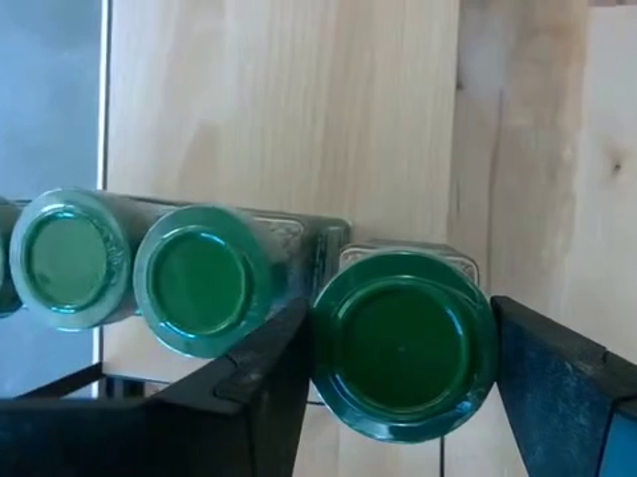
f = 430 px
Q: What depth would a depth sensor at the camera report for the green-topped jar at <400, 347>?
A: Around 9 centimetres
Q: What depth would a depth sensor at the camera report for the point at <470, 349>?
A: Around 9 centimetres
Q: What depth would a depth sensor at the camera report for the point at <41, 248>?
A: Around 14 centimetres
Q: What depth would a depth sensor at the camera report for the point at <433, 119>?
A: Around 21 centimetres
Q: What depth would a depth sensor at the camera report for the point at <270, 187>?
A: Around 23 centimetres
